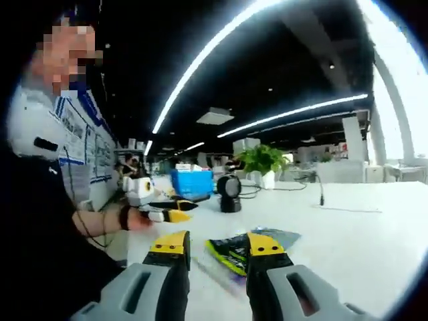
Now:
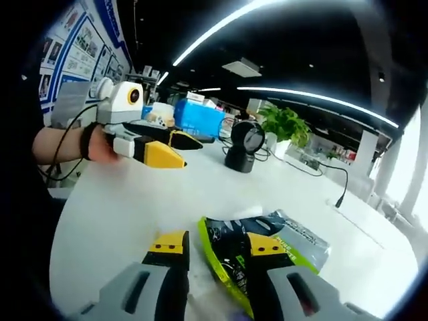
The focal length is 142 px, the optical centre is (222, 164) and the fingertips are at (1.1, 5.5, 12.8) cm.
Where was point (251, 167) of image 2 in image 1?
[240, 206]
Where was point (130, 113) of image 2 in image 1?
[149, 196]
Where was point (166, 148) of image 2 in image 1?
[179, 212]
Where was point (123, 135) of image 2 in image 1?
[153, 210]
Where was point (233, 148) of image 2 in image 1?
[223, 197]
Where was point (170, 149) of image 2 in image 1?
[181, 212]
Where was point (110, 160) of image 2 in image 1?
[143, 226]
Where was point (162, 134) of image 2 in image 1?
[173, 204]
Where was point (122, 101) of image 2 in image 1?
[143, 191]
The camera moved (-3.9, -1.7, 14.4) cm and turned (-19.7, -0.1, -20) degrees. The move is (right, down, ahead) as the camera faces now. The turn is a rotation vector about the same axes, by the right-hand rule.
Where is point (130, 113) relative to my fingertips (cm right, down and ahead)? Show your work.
Match in image 1: (149, 196)
Lens distortion: too large to triangulate
Depth ≈ 17.4 cm
Right of the camera ≈ -14.1 cm
Down from the camera ≈ -7.9 cm
Offset = (right, down, depth) − fingertips = (-14.1, -7.9, 17.4) − (1.1, 5.5, 12.8) = (-15.2, -13.4, 4.6) cm
Between the fingers? no
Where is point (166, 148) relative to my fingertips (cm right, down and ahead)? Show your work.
Match in image 1: (179, 212)
Lens distortion: too large to triangulate
Depth ≈ 14.4 cm
Right of the camera ≈ -6.1 cm
Down from the camera ≈ -1.7 cm
Offset = (right, down, depth) − fingertips = (-6.1, -1.7, 14.4) − (1.1, 5.5, 12.8) = (-7.2, -7.2, 1.6) cm
Between the fingers? no
